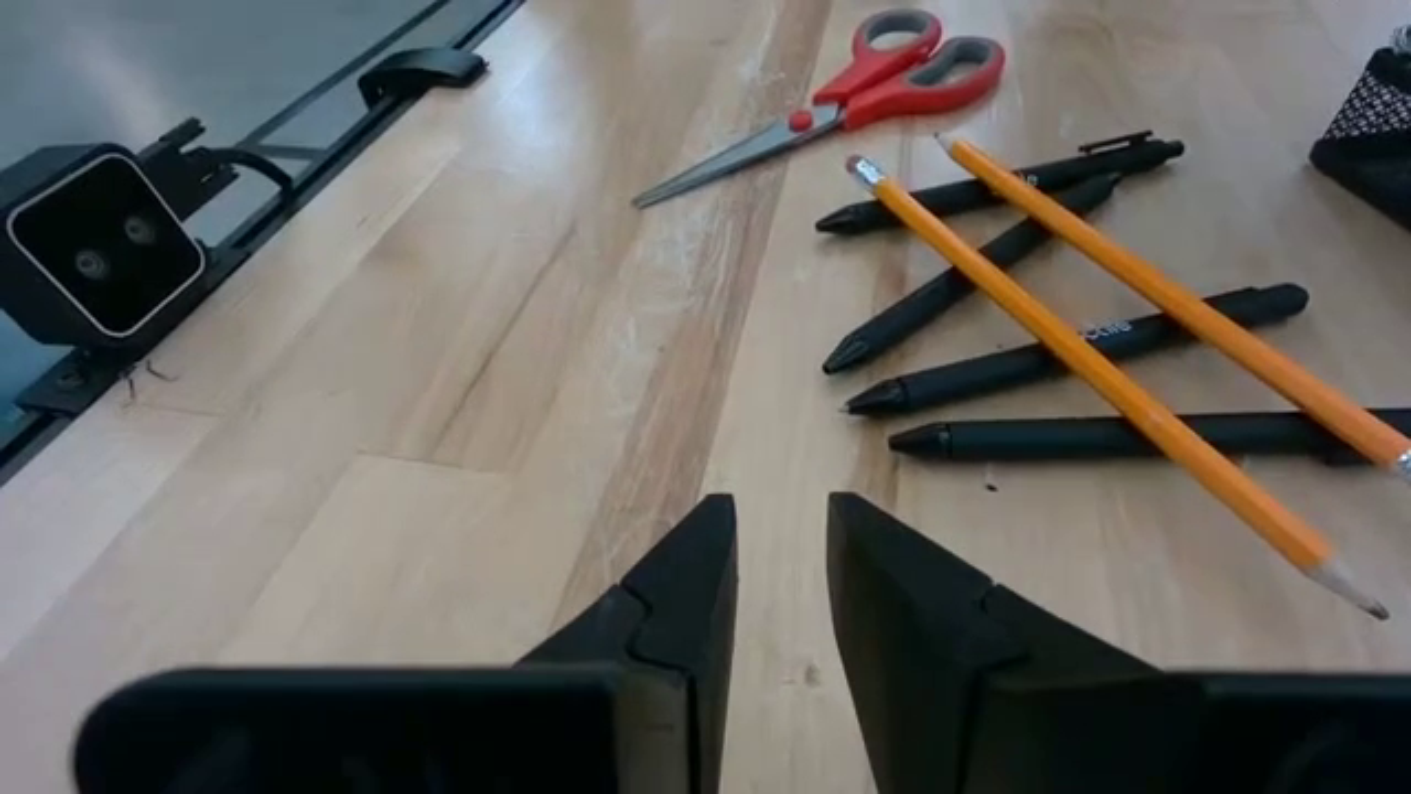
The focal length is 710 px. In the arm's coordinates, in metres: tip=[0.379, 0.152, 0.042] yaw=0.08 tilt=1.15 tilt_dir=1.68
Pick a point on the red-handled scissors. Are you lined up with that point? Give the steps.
Red-handled scissors: pixel (860, 91)
Spot straight below the gripper: (781, 666)
Offset right in the image ≈ 0.050 m
Offset up in the image ≈ 0.241 m
Image right, in the arm's axes = (cos(yaw), sin(yaw)) = (cos(0.08), sin(0.08)) = (0.997, 0.080)
Image up, in the arm's axes = (-sin(yaw), cos(yaw)) = (-0.080, 0.997)
Move = offset right × image right + offset up × image up = 0.050 × (0.997, 0.080) + 0.241 × (-0.080, 0.997) = (0.031, 0.244) m
New position = tip + move = (0.379, 0.152) + (0.031, 0.244) = (0.410, 0.396) m
Distance to move = √(0.031² + 0.244²) = 0.246 m
Lined up (within 0.02 m)? 0.246 ≥ 0.02, so no
